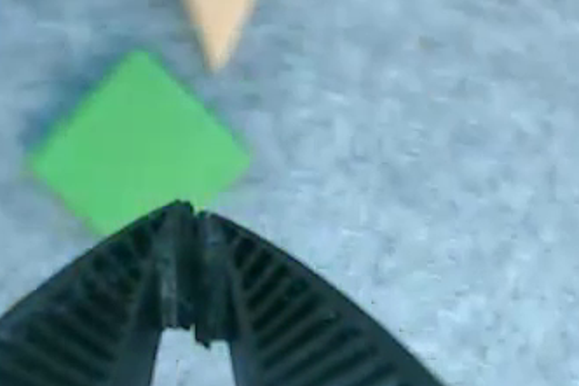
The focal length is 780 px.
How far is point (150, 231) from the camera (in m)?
0.115
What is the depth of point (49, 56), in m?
0.168
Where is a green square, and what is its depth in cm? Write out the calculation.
Position in the image: (140, 145)
Edge pixels: (83, 215), (196, 101)
Size in the image = √((196 - 83)² + (215 - 101)²) = 161 px
Actual size ≈ 3.4 cm
Depth = focal length · actual size / size in the image = 780 · 3.4 / 161 = 16.5 cm
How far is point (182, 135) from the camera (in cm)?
16.6
